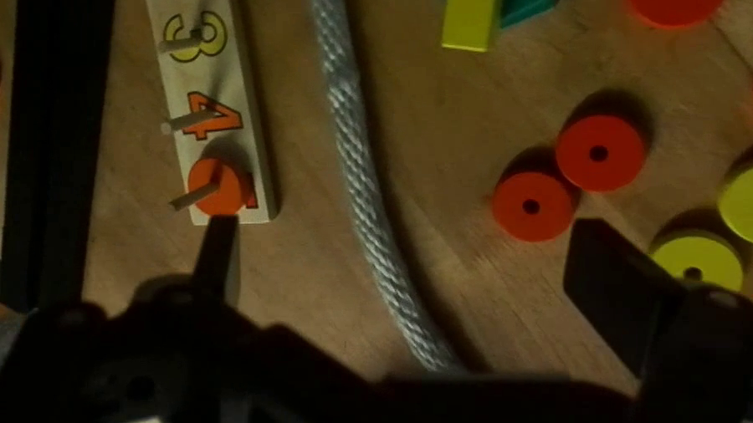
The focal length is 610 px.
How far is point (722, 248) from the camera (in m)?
0.259
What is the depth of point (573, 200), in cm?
28.4
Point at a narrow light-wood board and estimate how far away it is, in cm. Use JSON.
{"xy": [189, 0], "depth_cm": 33.7}
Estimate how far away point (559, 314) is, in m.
0.306
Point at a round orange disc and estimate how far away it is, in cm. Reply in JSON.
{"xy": [535, 202], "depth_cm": 29.2}
